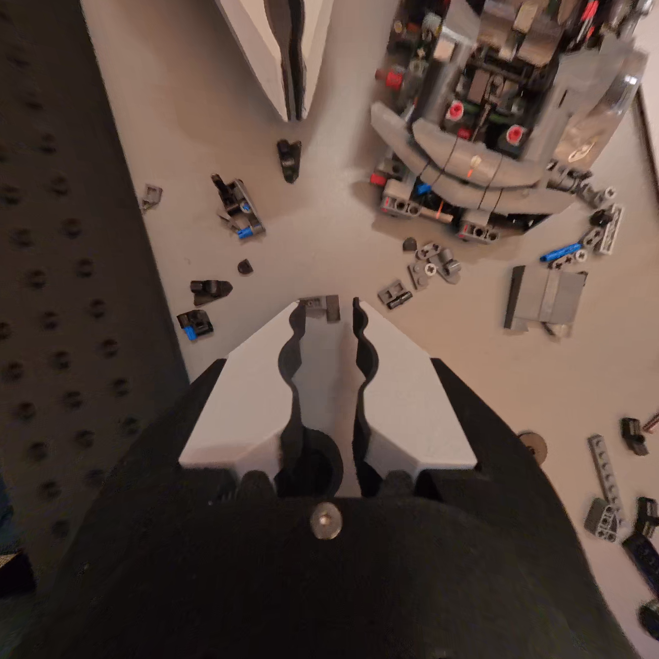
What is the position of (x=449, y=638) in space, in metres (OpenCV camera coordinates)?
(0.016, 0.042, 0.038)

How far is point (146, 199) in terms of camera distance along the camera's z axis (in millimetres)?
160

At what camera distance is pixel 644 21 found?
177 mm

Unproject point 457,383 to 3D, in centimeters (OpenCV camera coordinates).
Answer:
(3.9, 1.7, 8.4)

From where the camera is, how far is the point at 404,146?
0.455ft

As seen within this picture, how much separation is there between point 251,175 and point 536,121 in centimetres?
15.0

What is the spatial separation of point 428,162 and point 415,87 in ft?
0.16

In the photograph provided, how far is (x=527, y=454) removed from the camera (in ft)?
0.21

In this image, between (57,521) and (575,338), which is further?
(575,338)

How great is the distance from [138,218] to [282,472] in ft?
0.55

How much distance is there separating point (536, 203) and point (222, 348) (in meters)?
0.19

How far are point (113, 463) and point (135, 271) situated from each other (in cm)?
10.3

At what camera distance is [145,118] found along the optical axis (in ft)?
0.53

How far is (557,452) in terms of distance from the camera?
185 millimetres

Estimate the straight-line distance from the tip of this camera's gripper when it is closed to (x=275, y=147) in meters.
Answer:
0.10

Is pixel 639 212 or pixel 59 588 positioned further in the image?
pixel 639 212

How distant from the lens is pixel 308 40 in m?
0.12

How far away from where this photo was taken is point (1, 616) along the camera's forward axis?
9.35 inches

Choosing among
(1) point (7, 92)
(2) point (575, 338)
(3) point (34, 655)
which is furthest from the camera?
(2) point (575, 338)

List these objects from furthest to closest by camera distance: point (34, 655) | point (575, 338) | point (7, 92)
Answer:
point (575, 338), point (7, 92), point (34, 655)

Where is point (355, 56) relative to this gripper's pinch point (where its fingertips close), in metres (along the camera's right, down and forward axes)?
(0.016, -0.152, 0.017)

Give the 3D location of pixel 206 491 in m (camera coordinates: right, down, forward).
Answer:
(-0.025, 0.033, 0.057)

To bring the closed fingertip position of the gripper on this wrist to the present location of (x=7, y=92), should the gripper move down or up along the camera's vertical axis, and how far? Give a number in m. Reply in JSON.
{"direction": "up", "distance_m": 0.103}

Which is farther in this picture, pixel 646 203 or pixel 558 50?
pixel 646 203

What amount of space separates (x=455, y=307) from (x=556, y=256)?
7.1 centimetres

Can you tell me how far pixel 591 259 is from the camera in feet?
0.60

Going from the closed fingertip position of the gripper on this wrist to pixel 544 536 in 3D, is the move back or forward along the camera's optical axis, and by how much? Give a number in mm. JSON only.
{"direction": "back", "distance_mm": 101}
